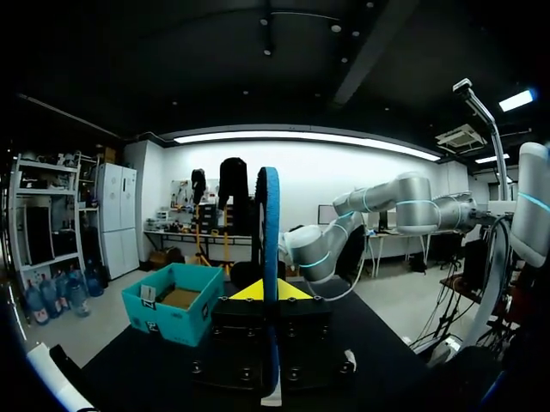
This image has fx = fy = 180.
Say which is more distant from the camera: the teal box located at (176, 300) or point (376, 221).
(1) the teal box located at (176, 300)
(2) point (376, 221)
(2) point (376, 221)

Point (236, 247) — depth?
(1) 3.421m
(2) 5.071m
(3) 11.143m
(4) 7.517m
(1) 3.421m

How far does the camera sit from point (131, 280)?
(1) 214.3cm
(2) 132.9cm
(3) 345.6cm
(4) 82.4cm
(1) 214.3cm

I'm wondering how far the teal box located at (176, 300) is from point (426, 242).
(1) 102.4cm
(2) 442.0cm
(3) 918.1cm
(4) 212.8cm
(2) 442.0cm

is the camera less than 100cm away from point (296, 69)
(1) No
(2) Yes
(1) No

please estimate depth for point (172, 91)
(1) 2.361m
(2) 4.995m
(1) 2.361m

